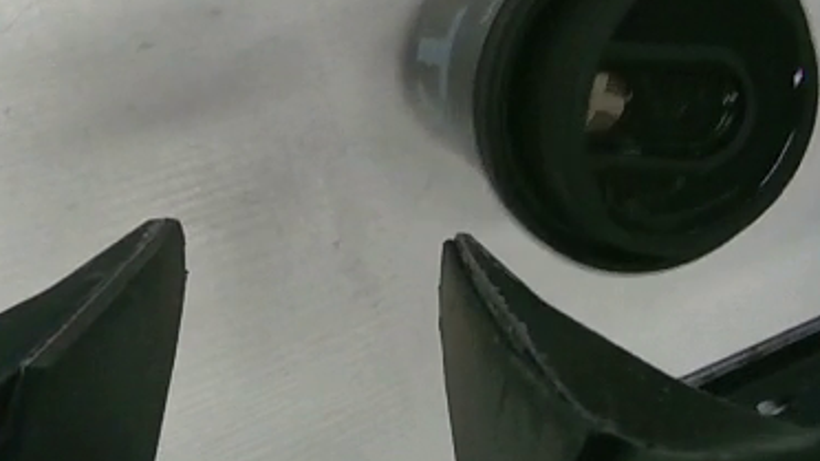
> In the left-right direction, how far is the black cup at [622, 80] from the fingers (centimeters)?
Around 6.9 centimeters right.
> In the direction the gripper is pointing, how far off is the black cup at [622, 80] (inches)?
Approx. 2.2 inches.
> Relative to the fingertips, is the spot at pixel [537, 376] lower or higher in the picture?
The spot at pixel [537, 376] is lower in the picture.
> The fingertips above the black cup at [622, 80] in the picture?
No.
